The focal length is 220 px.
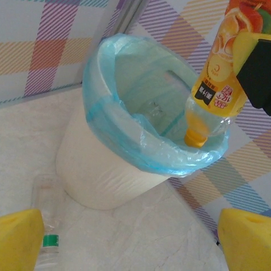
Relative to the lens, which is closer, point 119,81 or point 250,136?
point 119,81

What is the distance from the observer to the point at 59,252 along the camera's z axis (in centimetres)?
41.8

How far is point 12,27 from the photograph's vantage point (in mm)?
415

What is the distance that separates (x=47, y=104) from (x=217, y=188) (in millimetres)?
548

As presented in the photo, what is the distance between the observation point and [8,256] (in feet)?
0.219

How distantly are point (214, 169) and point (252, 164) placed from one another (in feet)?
0.333

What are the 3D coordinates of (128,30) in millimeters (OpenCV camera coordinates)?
(-21, -304, 637)

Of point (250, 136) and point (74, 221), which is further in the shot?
point (250, 136)

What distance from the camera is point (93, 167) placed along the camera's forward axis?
383 mm

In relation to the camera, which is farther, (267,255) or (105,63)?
(105,63)

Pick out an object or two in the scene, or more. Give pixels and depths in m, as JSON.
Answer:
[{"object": "round cream-white bin", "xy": [115, 175], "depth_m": 0.370}]

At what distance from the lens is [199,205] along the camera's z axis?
0.720 m

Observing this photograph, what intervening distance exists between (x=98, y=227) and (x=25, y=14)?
459 millimetres

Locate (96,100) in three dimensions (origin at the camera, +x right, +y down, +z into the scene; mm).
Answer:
(-52, -46, 295)

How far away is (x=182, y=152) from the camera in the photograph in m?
0.295

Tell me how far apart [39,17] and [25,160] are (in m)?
0.303

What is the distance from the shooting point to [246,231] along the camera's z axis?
73 millimetres

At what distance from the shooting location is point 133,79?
49.5 cm
